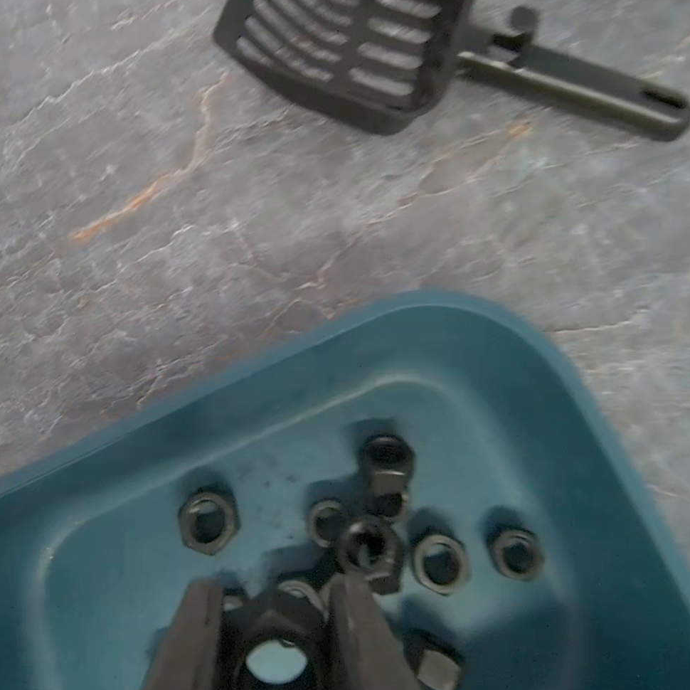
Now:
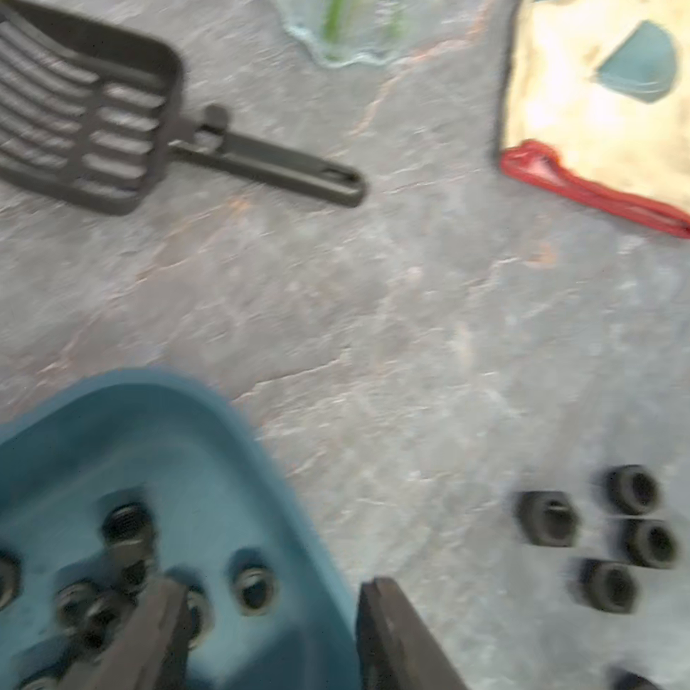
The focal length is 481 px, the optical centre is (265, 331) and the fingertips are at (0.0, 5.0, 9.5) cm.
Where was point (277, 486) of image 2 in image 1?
[608, 445]
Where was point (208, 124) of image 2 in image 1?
[502, 34]
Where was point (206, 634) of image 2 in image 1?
[461, 583]
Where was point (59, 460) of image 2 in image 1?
[326, 376]
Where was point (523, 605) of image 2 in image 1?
out of view
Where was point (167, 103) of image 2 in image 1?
[445, 12]
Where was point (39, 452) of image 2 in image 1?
[321, 364]
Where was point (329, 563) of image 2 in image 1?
[669, 542]
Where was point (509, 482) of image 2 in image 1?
out of view
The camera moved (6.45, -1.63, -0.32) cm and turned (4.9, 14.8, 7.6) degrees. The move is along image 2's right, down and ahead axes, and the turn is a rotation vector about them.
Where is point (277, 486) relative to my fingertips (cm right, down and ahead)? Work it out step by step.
Same point in image 1: (608, 445)
Lens distortion: small
Without the rotation = (608, 445) rotated by (-4.9, -14.8, -7.6) degrees = (464, 437)
Shift in x = 464 - 277 = 187 px
Pixels from centre = 464 - 265 = 199 px
Depth = (focal length · move right - pixels from centre · move ahead) / shift = (481 · 6.45 - 199 · (-0.32)) / 187 = (3102.45 - (-63.68)) / 187 = 3166.13 / 187 = 16.9 cm
Right of the camera ≈ 0.4 cm
Down from the camera ≈ 5.1 cm
Offset = (right, down, depth) - fingertips = (0.4, 5.1, 16.9) - (0.0, 5.0, 9.5) = (0.4, 0.1, 7.4) cm
Between the fingers? no
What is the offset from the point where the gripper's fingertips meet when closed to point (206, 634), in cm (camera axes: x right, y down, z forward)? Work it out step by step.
Same point in image 1: (461, 583)
Lens distortion: small
Without the rotation = (461, 583) rotated by (-4.9, -14.8, -7.6) degrees = (365, 596)
Shift in x = 365 - 206 = 159 px
Pixels from centre = 365 - 265 = 100 px
Depth = (focal length · move right - pixels from centre · move ahead) / shift = (481 · 6.45 - 100 · (-0.32)) / 159 = (3102.45 - (-32)) / 159 = 3134.45 / 159 = 19.7 cm
Right of the camera ≈ -2.4 cm
Down from the camera ≈ 11.6 cm
Offset = (right, down, depth) - fingertips = (-2.4, 11.6, 19.7) - (0.0, 5.0, 9.5) = (-2.4, 6.6, 10.2) cm
Between the fingers? no
